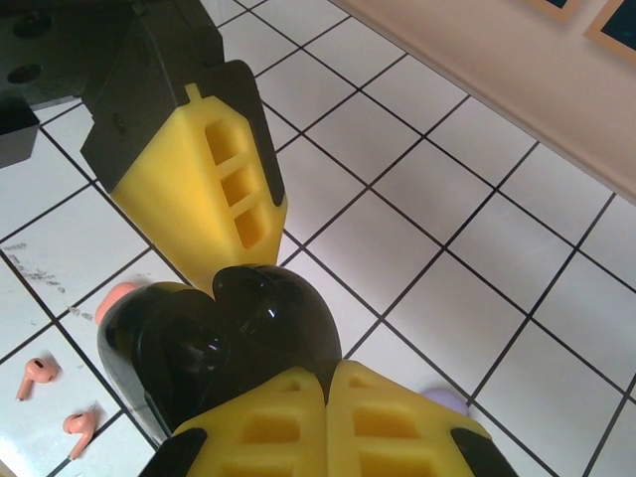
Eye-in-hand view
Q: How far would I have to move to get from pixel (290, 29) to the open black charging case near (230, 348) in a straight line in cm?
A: Looks like 53.0 centimeters.
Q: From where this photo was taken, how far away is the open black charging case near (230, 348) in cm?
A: The open black charging case near (230, 348) sits about 8.5 centimeters away.
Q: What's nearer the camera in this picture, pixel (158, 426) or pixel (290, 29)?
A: I'd say pixel (158, 426).
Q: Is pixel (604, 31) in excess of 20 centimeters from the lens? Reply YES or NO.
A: YES.
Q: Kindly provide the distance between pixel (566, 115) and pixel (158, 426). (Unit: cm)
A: They're about 52.9 centimeters apart.
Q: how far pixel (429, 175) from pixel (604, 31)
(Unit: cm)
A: Looks like 21.2 centimeters.
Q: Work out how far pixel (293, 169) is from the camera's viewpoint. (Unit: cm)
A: Close to 41.9 centimeters.
